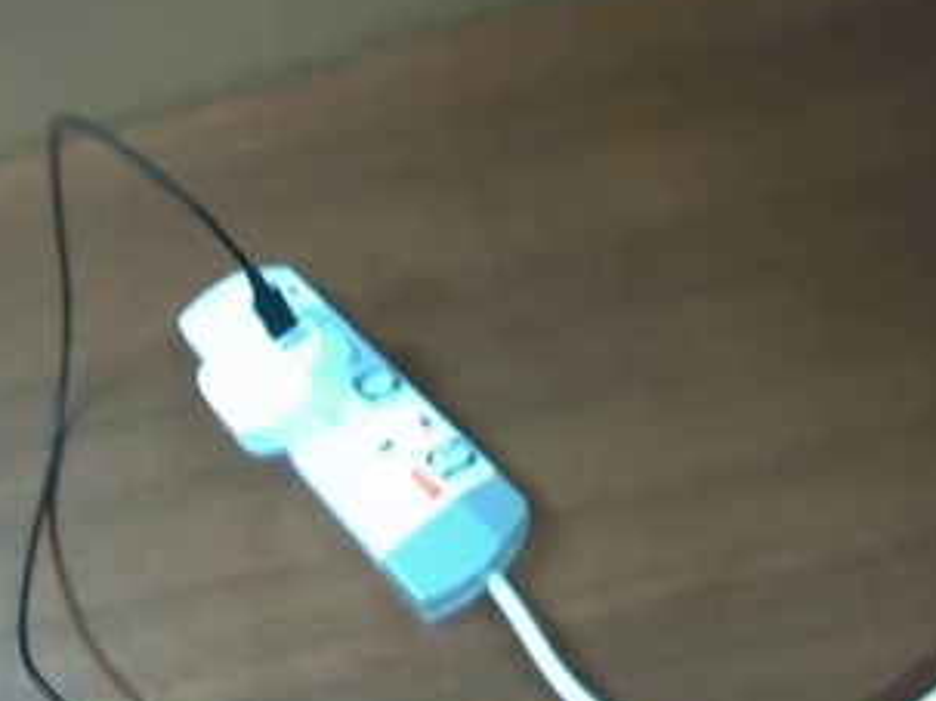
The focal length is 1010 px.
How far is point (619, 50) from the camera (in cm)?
59.3
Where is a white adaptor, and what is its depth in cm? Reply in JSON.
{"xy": [316, 402], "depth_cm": 45.4}
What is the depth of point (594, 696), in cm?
40.1
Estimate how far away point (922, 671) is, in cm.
38.1
